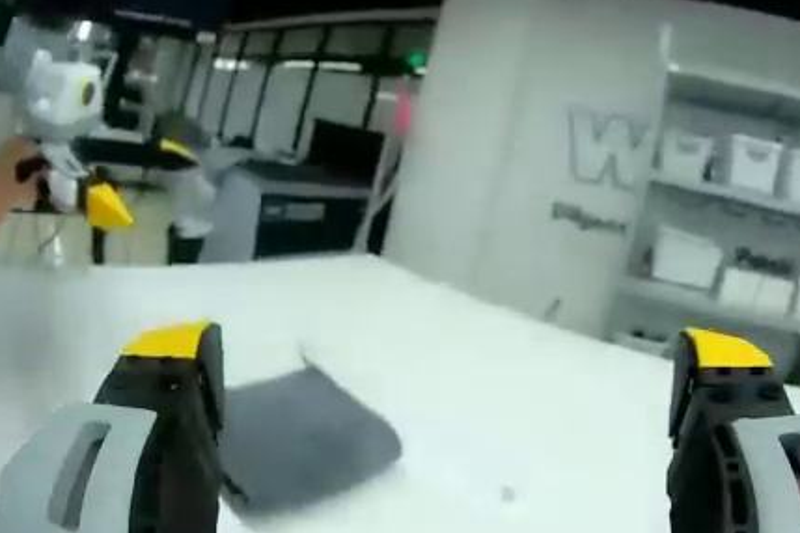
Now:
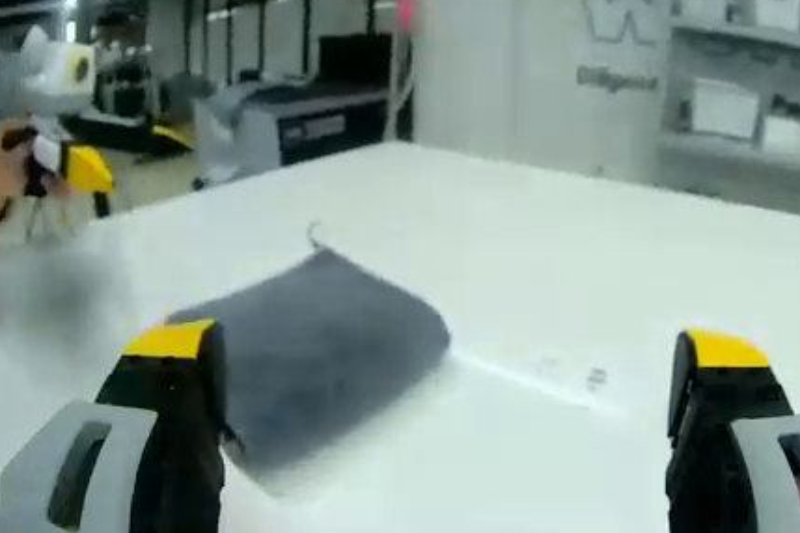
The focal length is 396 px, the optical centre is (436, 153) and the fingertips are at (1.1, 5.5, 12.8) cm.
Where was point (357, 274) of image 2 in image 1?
[335, 390]
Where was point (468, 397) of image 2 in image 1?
[411, 494]
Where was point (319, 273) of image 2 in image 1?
[309, 386]
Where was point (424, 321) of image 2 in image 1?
[383, 434]
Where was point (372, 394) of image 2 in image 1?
[341, 481]
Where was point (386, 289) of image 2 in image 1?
[356, 405]
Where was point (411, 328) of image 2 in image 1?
[372, 438]
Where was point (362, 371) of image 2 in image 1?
[330, 464]
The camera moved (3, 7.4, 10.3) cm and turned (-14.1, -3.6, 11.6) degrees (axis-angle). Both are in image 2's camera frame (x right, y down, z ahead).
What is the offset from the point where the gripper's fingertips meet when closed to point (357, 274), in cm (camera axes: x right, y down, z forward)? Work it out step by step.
Same point in image 1: (335, 390)
Lens distortion: too large to triangulate
Depth ≈ 33.2 cm
Right of the camera ≈ -7.0 cm
Down from the camera ≈ 10.7 cm
Offset = (right, down, depth) − fingertips = (-7.0, 10.7, 33.2) − (1.1, 5.5, 12.8) = (-8.1, 5.2, 20.4) cm
If I closed now, would that point be between the fingertips? no
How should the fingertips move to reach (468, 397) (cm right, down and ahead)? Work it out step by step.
Same point in image 1: (411, 494)
Lens distortion: too large to triangulate
Depth ≈ 25.6 cm
Right of the camera ≈ 2.4 cm
Down from the camera ≈ 18.4 cm
Offset = (right, down, depth) − fingertips = (2.4, 18.4, 25.6) − (1.1, 5.5, 12.8) = (1.3, 12.9, 12.8) cm
If I closed now, would that point be between the fingertips? no
